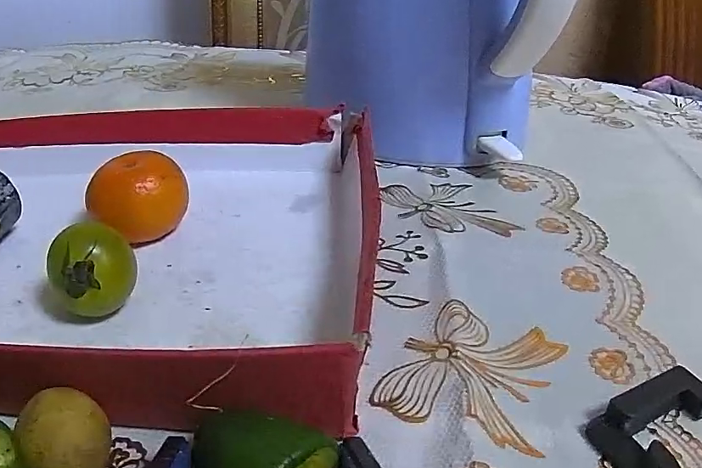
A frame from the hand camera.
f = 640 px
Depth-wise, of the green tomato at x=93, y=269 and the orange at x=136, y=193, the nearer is the green tomato.
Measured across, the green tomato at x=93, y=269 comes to 3.1 cm.
